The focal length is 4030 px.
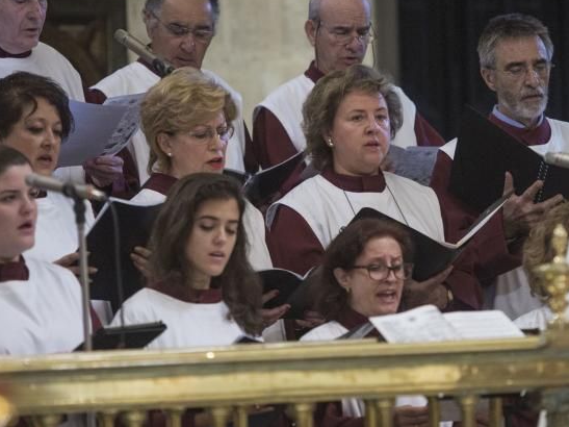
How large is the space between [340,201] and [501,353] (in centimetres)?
461

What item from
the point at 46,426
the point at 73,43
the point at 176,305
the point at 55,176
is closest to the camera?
the point at 46,426

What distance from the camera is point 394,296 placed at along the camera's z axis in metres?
12.7

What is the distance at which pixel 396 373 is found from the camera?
987 centimetres

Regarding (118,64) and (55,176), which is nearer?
(55,176)

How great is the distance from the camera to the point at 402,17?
71.9 ft

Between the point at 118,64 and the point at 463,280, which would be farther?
the point at 118,64

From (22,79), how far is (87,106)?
41 centimetres

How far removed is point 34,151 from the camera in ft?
42.7

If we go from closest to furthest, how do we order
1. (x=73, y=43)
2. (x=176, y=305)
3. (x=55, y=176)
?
(x=176, y=305)
(x=55, y=176)
(x=73, y=43)

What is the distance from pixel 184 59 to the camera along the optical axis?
16289 millimetres

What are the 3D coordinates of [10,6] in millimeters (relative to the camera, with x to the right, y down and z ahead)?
(-1077, -813, 15839)

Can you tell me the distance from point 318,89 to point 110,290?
214cm

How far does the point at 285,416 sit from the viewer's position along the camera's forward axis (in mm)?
12250

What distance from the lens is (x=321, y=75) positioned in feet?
55.2

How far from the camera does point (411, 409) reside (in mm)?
11939

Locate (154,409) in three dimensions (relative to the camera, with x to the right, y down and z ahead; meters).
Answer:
(-0.33, 0.50, 10.34)

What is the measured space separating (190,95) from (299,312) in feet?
3.65

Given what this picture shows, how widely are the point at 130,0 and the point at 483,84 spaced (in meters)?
2.85

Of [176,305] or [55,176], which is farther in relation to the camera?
[55,176]

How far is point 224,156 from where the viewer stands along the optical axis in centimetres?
1397

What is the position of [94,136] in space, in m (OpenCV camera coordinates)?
(-0.65, -0.26, 13.66)

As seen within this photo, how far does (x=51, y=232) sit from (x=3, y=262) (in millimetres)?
1682
